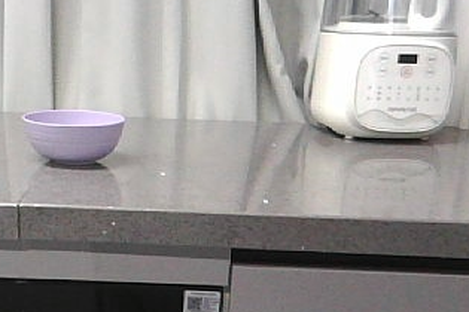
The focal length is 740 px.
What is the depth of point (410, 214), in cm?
78.0
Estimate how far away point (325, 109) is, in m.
1.22
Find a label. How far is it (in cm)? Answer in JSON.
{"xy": [204, 305], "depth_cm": 81.6}
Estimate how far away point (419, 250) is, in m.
0.77
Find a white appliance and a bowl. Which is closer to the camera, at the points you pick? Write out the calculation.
White appliance: at (383, 83), depth ≈ 113.5 cm
Bowl: at (64, 135), depth ≈ 91.1 cm
Comparison: 91.1 < 113.5
Closer: bowl
